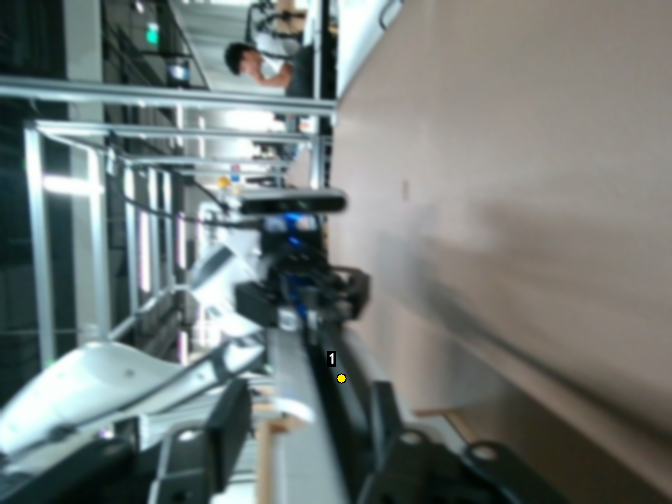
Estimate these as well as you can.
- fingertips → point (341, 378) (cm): 5
